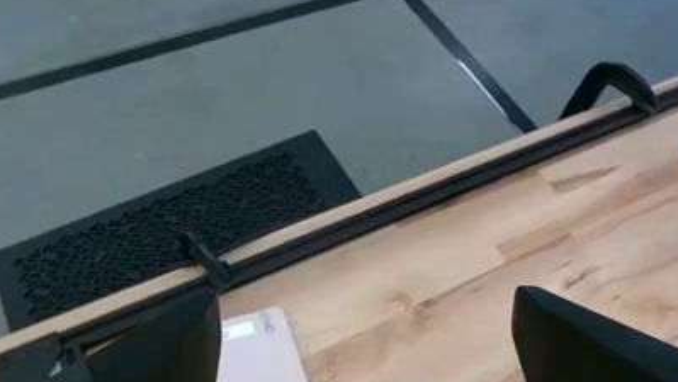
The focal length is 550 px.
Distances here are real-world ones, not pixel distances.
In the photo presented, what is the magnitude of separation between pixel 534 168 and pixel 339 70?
4.743ft

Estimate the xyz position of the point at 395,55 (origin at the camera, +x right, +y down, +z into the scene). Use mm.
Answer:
(212, -518, 2141)

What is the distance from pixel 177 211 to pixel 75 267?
185 mm

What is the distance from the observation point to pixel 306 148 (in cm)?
104.0

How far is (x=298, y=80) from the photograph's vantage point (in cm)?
200.8

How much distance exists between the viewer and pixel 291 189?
98.0cm

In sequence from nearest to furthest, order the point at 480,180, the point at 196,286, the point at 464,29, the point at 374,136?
1. the point at 196,286
2. the point at 480,180
3. the point at 374,136
4. the point at 464,29

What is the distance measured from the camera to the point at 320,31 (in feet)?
7.16

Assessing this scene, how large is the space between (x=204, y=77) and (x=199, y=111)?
0.559 ft

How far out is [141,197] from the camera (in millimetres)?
939

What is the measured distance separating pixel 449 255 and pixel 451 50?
5.664ft

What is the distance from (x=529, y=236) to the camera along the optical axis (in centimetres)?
63.6

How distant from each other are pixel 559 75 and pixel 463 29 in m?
0.42

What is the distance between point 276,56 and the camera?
2072 millimetres

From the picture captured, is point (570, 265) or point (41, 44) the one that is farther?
point (41, 44)

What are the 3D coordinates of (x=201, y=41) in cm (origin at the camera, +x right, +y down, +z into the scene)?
(-52.2, -56.4, 208.6)

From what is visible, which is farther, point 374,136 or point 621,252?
point 374,136

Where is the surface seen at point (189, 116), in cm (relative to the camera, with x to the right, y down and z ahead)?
(-50.8, -25.2, 186.0)

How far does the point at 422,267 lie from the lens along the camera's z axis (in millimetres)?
596

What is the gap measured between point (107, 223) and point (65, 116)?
1.09m

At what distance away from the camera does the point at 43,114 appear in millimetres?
1807

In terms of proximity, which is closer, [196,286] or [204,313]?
[204,313]

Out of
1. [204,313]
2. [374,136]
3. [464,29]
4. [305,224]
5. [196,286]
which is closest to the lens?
[204,313]
